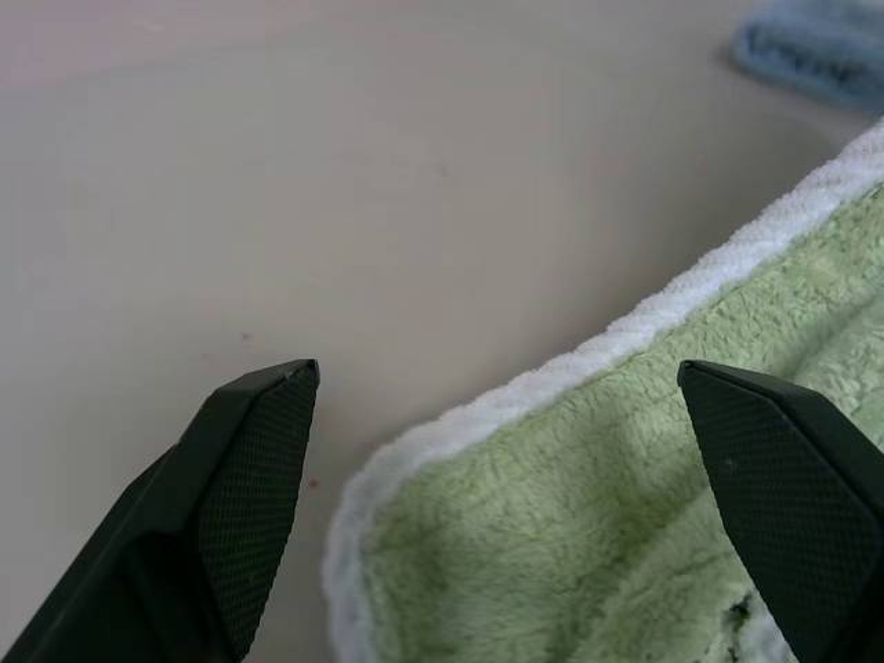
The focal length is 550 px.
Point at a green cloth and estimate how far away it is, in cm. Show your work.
Pixel: (567, 539)
Opposite edges: (599, 374), (740, 601)
Apparent size = sqrt((740 - 599)**2 + (601 - 374)**2) = 267 px
Physical size ~ 4.8 cm
Distance from the camera = focal length * physical size / apparent size = 550 * 4.8 / 267 = 9.9 cm
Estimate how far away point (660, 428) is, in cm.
11.5
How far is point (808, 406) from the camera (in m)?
0.073
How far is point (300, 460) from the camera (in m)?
0.093
